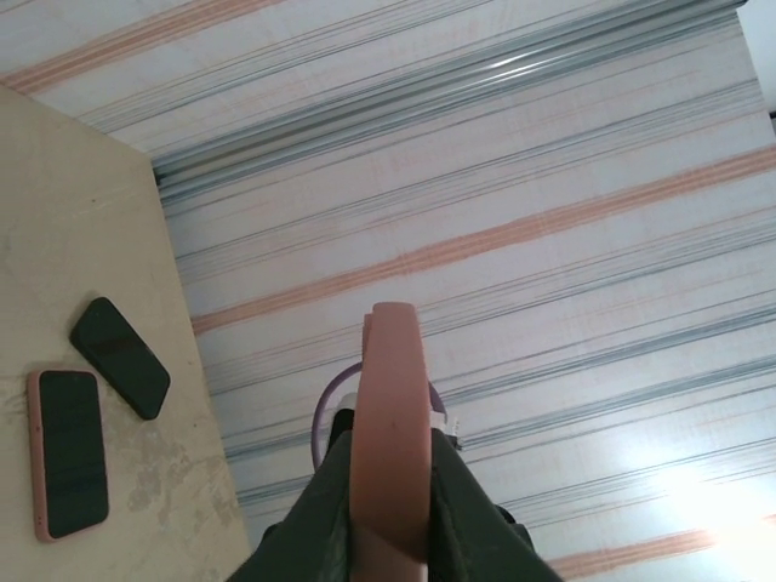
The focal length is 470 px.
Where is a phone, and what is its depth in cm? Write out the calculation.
Pixel: (63, 399)
Edges: (64, 371), (72, 532)
Span in pixels = sqrt((72 - 64)**2 + (532 - 371)**2) = 161 px
Actual span ~ 14.4 cm
Distance from the camera = focal length * actual span / span in pixels = 470 * 14.4 / 161 = 42.0 cm
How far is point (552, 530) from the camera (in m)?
0.73
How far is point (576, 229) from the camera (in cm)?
73.7
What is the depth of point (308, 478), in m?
0.77
